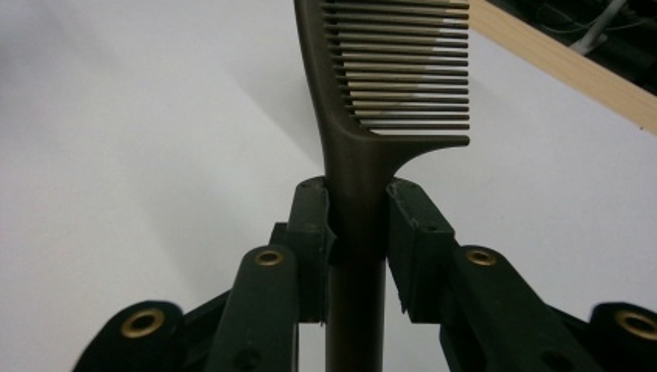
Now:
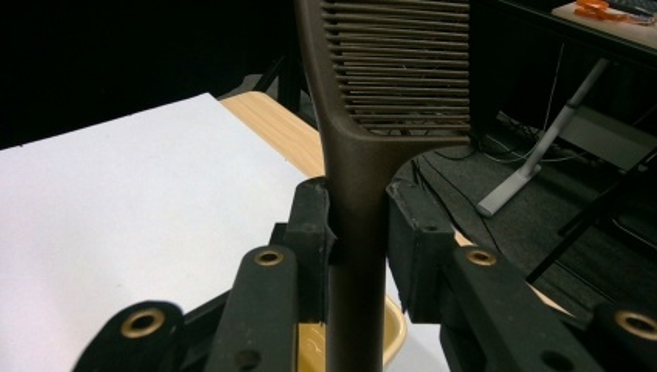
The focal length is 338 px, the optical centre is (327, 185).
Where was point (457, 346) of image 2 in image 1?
on the gripper
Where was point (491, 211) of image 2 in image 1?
hidden
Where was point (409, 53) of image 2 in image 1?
moved
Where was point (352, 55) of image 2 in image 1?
moved
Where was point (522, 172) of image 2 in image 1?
[583, 42]
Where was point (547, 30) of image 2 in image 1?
out of view
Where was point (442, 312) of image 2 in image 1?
on the gripper
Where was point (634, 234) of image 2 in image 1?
out of view
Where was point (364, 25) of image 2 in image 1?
moved
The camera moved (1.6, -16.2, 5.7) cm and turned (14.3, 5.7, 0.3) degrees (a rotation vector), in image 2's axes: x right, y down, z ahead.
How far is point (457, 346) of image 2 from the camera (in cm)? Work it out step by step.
Match in image 1: it moves with the camera, so can't triangulate
Depth by eye ~ 6.6 cm
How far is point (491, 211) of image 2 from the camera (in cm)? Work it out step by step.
Match in image 1: hidden, so can't triangulate
Depth by eye ~ 131.5 cm
